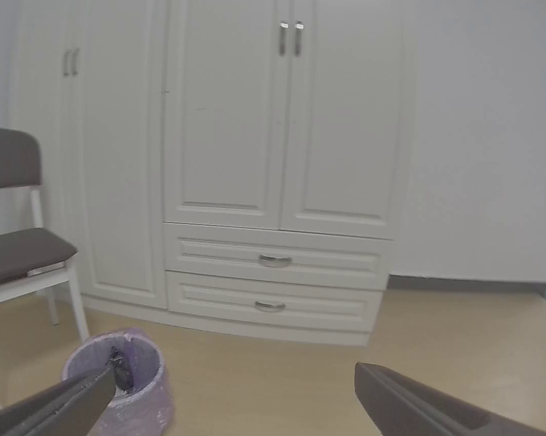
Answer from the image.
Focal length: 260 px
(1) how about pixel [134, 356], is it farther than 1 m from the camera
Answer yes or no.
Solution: No
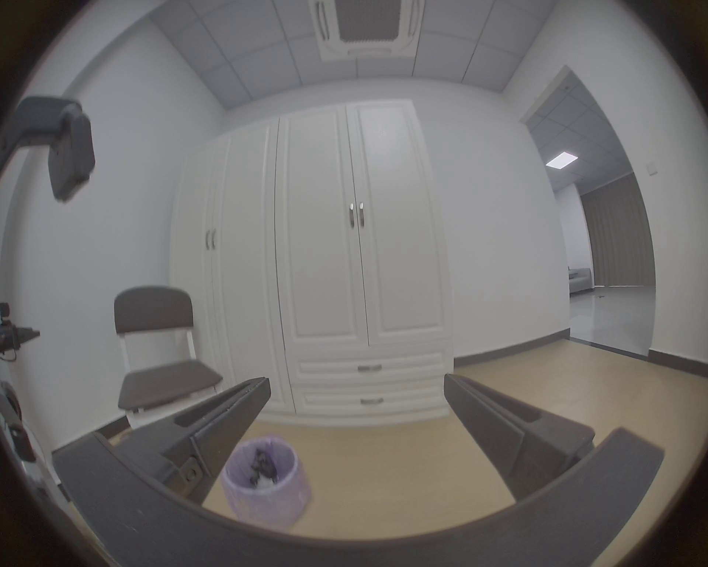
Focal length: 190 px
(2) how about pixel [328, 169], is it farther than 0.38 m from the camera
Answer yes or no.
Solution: Yes
